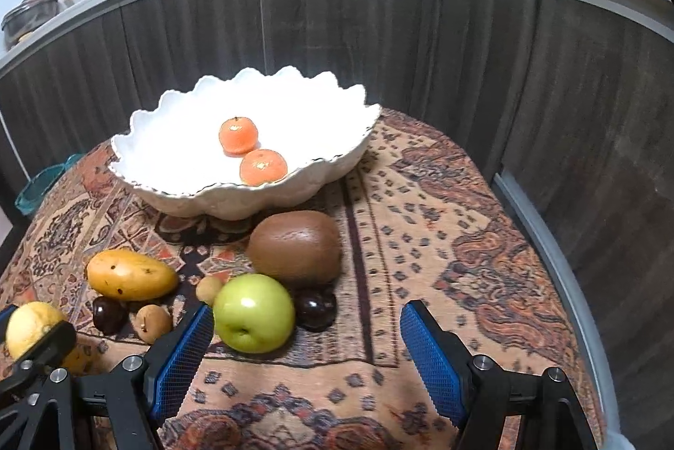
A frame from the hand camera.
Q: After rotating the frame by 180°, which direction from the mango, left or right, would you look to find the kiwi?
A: Left
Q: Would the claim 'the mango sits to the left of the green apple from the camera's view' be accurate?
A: Yes
